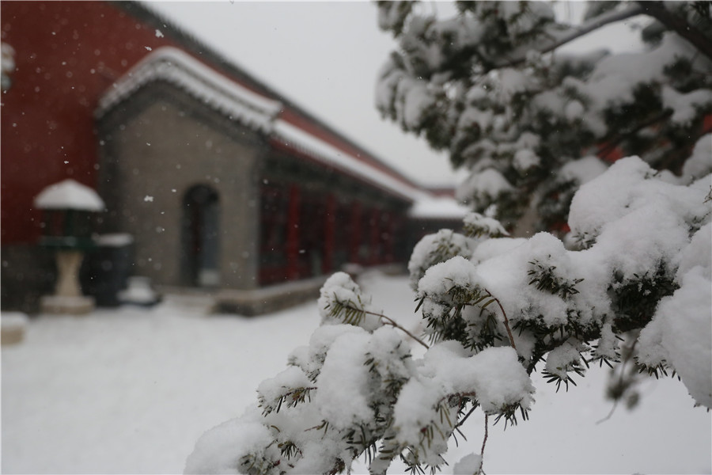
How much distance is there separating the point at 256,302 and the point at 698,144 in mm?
6622

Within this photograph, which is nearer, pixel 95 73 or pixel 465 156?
pixel 465 156

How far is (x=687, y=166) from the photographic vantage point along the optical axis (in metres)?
2.06

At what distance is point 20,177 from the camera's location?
7465 millimetres

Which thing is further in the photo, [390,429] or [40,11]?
[40,11]

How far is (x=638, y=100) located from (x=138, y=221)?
8.77 metres

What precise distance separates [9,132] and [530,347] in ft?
30.3

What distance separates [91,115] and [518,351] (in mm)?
10193

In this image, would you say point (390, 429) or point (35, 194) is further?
point (35, 194)

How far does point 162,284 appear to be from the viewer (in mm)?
8312

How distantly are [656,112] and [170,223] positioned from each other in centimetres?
801

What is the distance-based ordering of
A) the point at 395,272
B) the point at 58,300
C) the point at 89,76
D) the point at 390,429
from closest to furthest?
the point at 390,429, the point at 58,300, the point at 89,76, the point at 395,272

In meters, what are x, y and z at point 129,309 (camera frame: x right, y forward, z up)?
(-4.25, 7.66, -1.34)

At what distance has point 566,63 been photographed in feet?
9.93

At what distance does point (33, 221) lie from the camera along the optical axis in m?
7.70

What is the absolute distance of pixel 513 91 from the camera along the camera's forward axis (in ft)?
8.11

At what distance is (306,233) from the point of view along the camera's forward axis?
10.2 metres

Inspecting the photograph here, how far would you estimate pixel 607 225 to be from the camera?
3.89 ft

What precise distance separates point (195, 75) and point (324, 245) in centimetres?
486

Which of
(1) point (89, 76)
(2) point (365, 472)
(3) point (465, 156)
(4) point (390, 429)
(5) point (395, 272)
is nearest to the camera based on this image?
(4) point (390, 429)

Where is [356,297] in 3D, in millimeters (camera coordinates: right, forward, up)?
(1, 1235, -181)

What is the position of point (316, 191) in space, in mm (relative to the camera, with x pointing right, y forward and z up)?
(-966, 9883, 1119)

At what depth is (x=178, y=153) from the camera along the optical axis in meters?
8.08
